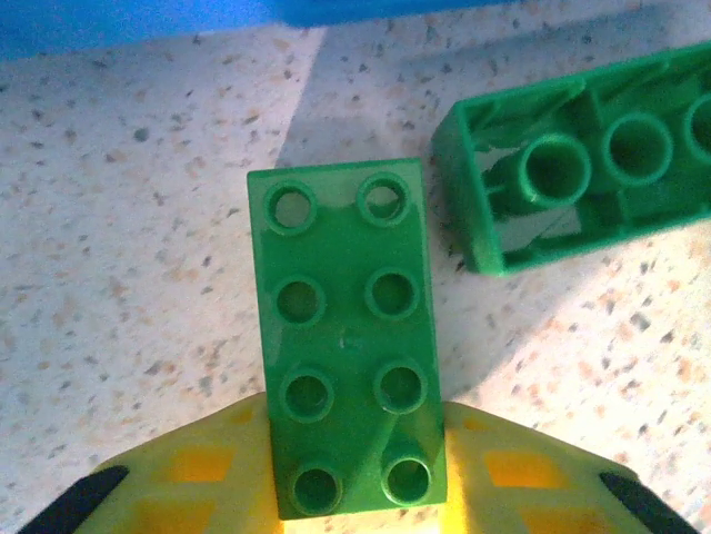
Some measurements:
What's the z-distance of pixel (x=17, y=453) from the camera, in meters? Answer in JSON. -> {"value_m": 0.09}
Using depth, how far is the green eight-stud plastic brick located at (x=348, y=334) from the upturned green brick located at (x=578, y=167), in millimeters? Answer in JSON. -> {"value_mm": 52}
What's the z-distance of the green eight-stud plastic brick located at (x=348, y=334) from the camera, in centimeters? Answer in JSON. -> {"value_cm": 8}
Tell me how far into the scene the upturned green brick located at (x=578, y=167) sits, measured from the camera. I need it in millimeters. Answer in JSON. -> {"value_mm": 78}
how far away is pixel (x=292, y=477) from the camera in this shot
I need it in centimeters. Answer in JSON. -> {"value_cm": 7}
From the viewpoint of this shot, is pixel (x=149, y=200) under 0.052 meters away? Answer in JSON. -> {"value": false}
